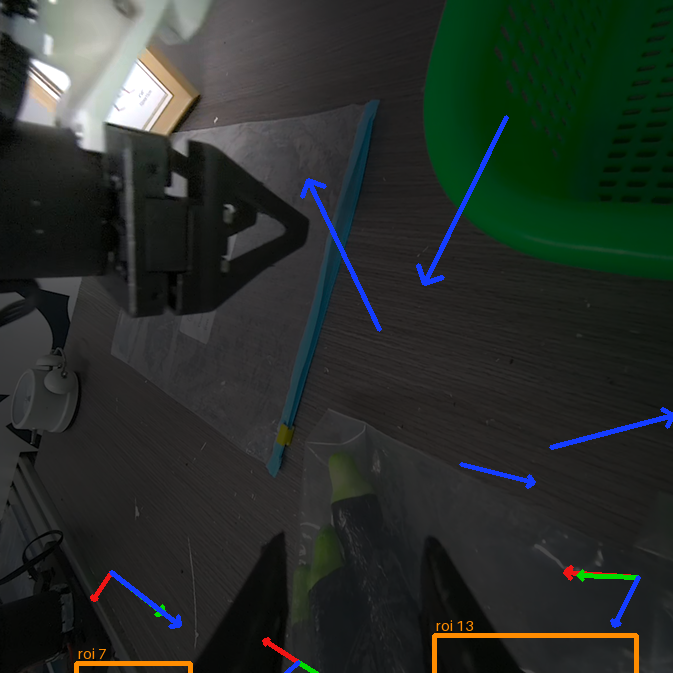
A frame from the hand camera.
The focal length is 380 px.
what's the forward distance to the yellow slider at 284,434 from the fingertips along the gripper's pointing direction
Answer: Approximately 15.3cm
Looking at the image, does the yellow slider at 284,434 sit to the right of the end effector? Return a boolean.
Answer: False
